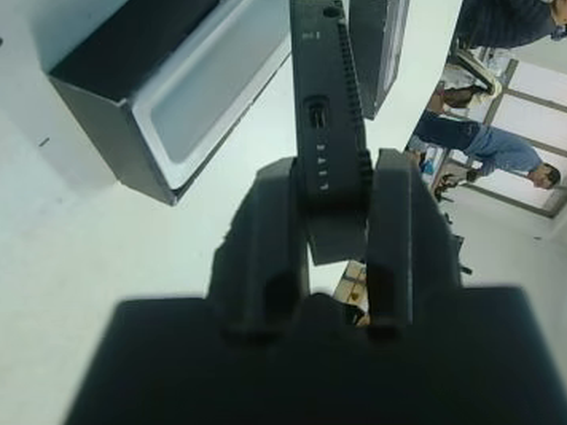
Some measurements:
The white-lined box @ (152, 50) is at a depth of 0.12 m.
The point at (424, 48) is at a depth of 0.60 m.
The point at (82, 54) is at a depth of 0.12 m.
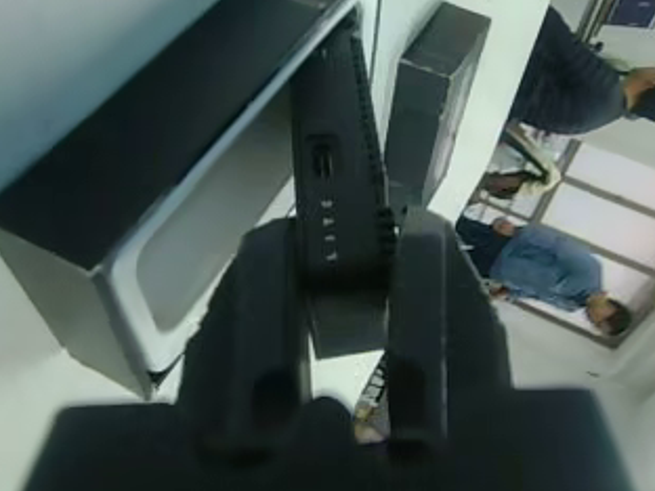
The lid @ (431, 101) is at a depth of 0.29 m.
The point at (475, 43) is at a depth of 0.29 m.
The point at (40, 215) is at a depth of 0.10 m.
